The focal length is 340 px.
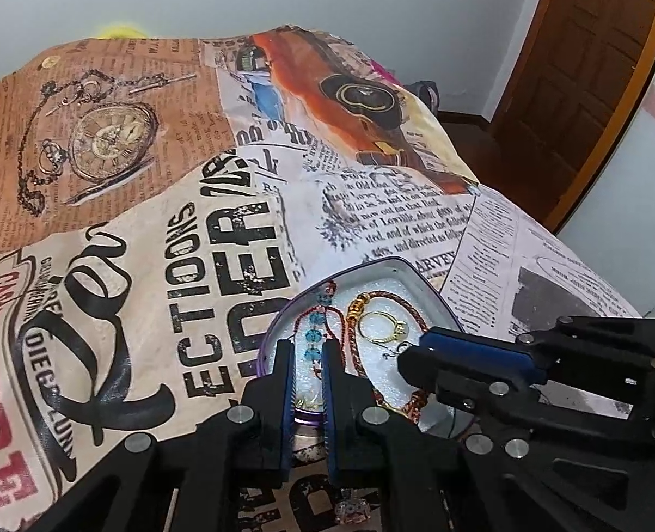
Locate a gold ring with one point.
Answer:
(384, 326)

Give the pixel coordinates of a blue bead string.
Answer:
[313, 335]

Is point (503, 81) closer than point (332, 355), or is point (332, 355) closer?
point (332, 355)

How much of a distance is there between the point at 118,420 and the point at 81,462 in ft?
0.10

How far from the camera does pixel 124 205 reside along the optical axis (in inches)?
12.06

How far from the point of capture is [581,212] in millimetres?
941

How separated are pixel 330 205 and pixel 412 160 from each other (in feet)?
1.02

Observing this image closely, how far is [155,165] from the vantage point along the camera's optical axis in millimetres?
331

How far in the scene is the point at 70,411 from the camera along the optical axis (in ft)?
0.42

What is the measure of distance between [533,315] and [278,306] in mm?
174

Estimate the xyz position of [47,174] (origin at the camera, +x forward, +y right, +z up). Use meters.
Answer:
(0.289, -0.339, 0.112)

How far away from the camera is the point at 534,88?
144.8 centimetres

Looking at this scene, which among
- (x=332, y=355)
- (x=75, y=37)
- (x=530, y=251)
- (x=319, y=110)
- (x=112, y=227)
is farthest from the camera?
(x=75, y=37)

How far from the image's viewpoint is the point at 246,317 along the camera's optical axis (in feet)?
0.57

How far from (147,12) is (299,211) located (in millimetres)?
1204

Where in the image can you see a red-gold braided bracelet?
[362, 346]

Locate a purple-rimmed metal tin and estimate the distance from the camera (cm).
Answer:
(411,272), 17.3 cm

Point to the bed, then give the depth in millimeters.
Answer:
[93, 242], 204 millimeters

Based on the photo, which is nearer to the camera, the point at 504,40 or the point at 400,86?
the point at 400,86

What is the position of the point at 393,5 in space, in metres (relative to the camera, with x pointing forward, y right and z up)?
(1.133, 0.309, 1.154)

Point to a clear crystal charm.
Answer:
(353, 509)

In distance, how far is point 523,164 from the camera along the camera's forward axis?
1.70 metres

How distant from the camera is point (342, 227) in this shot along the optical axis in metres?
0.22
